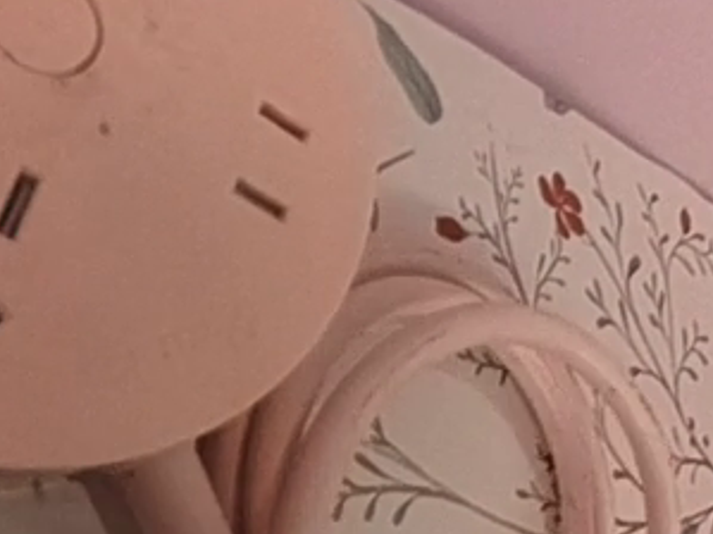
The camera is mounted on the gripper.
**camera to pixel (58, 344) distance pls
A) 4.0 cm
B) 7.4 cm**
B

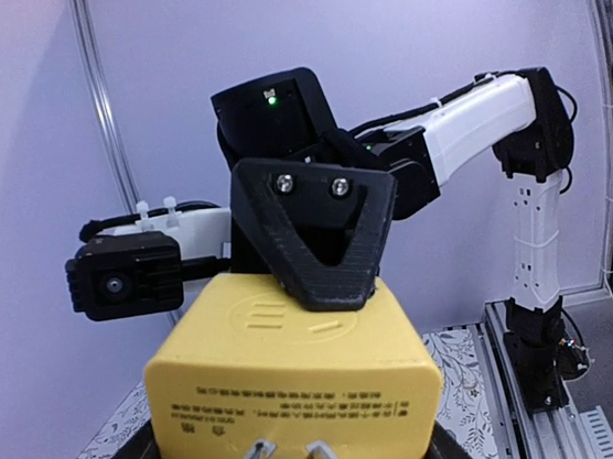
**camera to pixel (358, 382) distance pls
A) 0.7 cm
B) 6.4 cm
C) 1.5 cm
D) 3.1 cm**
B

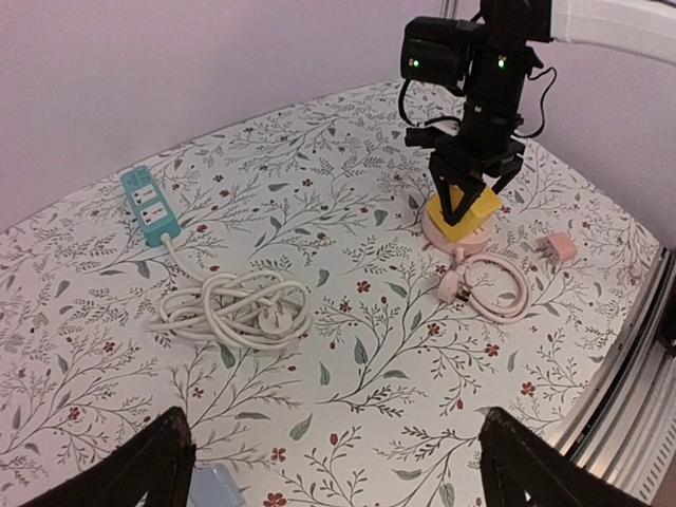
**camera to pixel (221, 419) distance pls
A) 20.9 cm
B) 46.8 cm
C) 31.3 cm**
C

